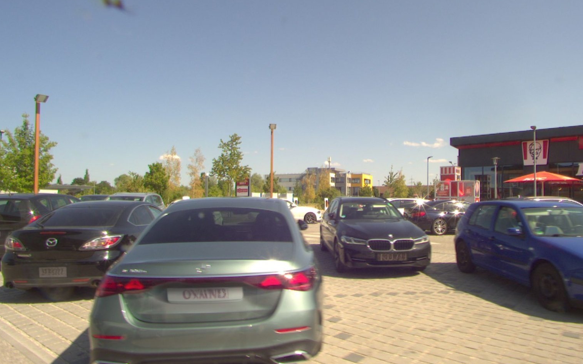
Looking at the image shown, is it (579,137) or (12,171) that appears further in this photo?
(579,137)

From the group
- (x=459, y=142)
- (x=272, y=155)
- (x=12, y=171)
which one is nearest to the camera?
(x=12, y=171)

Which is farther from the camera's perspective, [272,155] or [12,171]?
[272,155]

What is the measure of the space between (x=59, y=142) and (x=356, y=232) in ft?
60.6

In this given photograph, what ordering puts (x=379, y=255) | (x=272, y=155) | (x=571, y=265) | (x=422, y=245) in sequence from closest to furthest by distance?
(x=571, y=265), (x=379, y=255), (x=422, y=245), (x=272, y=155)

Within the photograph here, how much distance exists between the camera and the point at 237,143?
29.6 metres

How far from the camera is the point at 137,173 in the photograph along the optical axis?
6070cm

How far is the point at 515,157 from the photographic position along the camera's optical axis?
102 ft

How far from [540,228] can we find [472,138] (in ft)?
93.1

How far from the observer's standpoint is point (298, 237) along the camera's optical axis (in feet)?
11.1

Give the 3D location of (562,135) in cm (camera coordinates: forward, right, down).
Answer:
(2772, 2074, -347)

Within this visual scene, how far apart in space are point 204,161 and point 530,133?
4614 centimetres

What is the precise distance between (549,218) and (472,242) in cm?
135

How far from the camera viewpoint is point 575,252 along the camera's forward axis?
4.56m

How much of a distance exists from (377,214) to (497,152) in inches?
1093

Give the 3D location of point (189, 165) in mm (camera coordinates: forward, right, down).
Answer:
(60615, -15909, -2413)

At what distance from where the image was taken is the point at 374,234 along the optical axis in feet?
22.7

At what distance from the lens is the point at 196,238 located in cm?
323

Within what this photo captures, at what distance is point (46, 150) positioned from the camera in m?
19.8

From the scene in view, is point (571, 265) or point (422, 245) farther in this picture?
point (422, 245)

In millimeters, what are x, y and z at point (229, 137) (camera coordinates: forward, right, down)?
(29515, -4661, -3259)

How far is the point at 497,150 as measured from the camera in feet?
105

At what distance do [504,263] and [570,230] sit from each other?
165 cm
